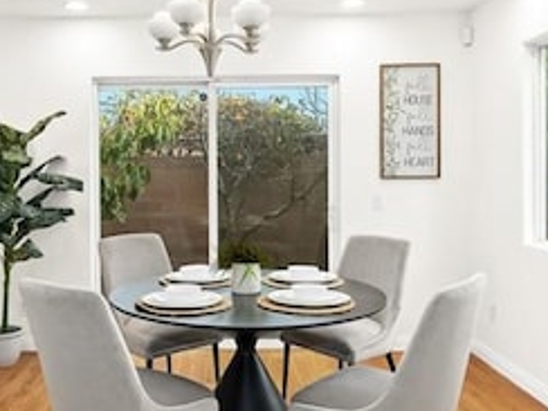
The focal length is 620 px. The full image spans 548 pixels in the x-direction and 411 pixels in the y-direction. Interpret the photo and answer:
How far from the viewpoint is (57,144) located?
429cm

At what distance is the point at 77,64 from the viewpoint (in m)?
4.27

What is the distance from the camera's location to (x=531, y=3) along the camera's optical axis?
3695 millimetres

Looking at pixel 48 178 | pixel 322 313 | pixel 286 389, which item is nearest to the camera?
pixel 322 313

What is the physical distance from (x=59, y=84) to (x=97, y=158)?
59 cm

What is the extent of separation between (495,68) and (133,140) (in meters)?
2.50

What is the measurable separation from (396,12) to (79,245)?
2.79 m

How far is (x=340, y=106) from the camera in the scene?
4.50 meters

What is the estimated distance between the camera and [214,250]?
4543 mm

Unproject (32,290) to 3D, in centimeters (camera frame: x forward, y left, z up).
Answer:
(192, 78, -27)

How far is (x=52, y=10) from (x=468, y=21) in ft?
9.45

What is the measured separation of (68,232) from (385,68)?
100 inches

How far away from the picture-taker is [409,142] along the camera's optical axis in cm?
454

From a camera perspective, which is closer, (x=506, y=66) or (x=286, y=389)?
(x=286, y=389)

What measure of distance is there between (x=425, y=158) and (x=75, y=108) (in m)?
2.52

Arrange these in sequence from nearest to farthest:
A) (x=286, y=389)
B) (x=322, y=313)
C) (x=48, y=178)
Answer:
1. (x=322, y=313)
2. (x=286, y=389)
3. (x=48, y=178)

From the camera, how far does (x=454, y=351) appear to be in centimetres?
208

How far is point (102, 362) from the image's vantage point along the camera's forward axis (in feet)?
6.27

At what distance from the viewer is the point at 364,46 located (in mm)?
4494

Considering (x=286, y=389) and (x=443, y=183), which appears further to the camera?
(x=443, y=183)

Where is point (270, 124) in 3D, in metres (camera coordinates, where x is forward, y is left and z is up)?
(4.57, 0.05, 0.60)

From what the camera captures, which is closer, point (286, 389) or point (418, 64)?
point (286, 389)

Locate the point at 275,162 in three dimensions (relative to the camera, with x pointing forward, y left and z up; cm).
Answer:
(460, 2, 32)
